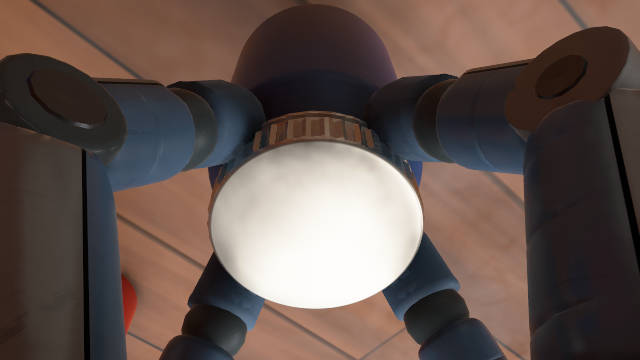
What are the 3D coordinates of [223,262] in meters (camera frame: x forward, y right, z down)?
(0.144, -0.027, 0.023)

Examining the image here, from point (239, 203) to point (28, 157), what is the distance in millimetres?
68

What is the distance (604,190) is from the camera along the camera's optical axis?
63 mm

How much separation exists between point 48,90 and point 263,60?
93 millimetres

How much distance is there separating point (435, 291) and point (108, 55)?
21.8cm

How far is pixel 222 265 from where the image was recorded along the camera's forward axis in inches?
5.69

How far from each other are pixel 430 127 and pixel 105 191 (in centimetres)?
6.8

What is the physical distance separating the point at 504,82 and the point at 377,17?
18.8 cm

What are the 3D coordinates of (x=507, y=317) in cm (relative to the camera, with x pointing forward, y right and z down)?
(39.1, 14.1, 10.3)

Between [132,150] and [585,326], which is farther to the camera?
[132,150]

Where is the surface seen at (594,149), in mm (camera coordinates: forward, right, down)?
(68, 36, -4)

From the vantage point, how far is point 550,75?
0.084 m

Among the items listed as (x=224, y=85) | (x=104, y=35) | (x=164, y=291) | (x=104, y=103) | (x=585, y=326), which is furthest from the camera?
(x=164, y=291)

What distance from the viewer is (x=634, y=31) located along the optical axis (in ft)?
0.905

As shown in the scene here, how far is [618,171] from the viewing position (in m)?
0.063

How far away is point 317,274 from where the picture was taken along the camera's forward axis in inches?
5.77

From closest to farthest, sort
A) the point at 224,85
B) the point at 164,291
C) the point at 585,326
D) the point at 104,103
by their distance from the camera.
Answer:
the point at 585,326 → the point at 104,103 → the point at 224,85 → the point at 164,291

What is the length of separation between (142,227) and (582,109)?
30.9 cm

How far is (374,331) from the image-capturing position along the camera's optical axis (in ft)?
1.302

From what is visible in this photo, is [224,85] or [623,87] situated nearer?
[623,87]

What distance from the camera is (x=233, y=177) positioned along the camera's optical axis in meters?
0.129

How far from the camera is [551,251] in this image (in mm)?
63

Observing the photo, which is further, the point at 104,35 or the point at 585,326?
the point at 104,35
